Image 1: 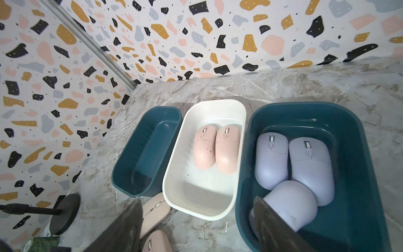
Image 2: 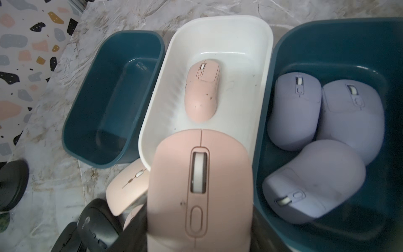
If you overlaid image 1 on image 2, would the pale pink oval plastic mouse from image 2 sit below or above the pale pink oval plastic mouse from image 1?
above
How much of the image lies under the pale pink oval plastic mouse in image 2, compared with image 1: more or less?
more
